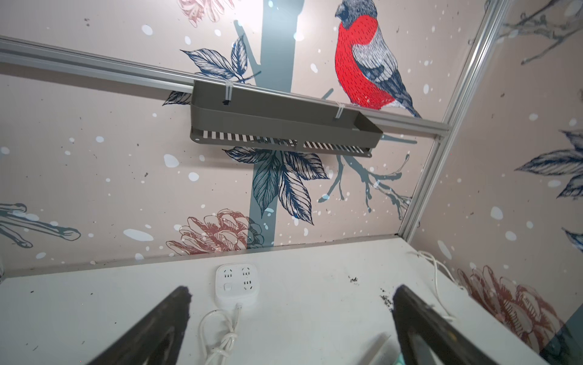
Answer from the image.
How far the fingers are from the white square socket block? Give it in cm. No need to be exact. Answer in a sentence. That's about 44 cm.
